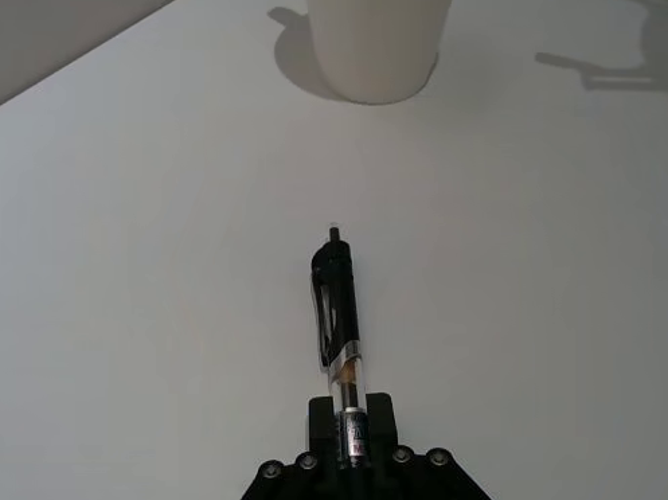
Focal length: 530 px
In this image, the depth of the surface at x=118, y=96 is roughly 11.2 inches.
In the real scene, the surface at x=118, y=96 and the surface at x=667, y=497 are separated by 11.9 inches, point to point.
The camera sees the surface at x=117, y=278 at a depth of 8.5 inches.
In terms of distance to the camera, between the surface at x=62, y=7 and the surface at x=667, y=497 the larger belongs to the surface at x=62, y=7.
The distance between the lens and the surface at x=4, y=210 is 9.0 inches.
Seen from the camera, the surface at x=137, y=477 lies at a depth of 7.2 inches.
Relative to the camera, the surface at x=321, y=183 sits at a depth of 10.0 inches.
